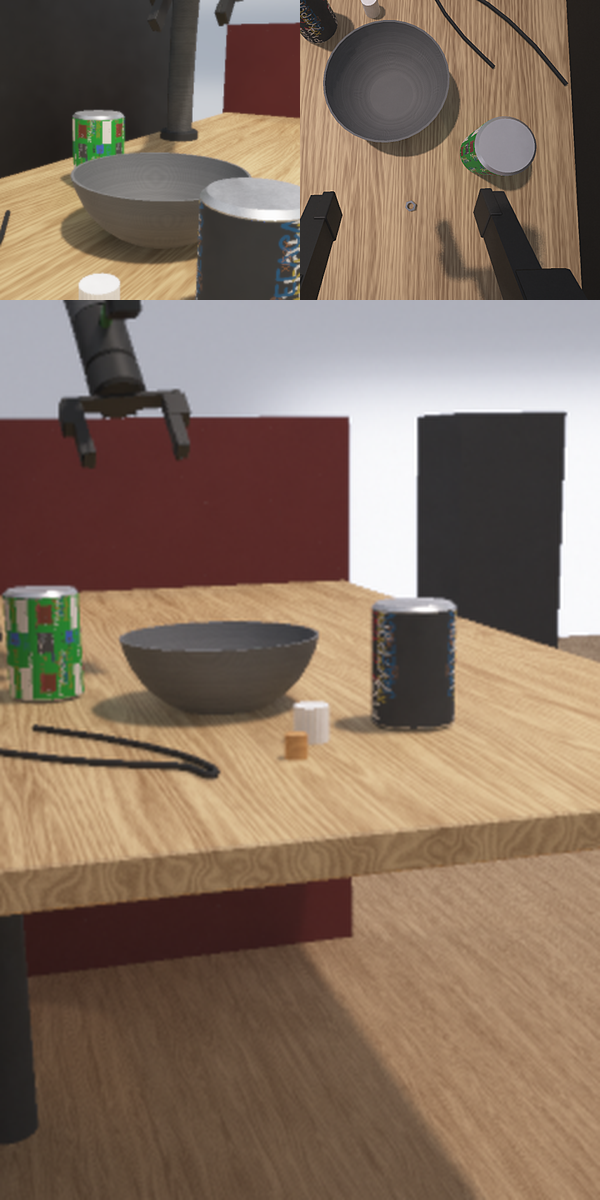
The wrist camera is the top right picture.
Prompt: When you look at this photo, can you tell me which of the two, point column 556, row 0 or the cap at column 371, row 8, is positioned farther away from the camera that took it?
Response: Point column 556, row 0.

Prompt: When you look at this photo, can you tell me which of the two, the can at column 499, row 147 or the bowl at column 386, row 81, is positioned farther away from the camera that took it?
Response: The bowl.

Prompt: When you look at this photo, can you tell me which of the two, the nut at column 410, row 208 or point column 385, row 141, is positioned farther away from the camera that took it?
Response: The nut at column 410, row 208.

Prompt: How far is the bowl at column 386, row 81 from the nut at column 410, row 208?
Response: About 9.1 in.

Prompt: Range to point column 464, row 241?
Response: About 14.3 in.

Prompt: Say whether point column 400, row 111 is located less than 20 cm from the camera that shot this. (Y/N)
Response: N.

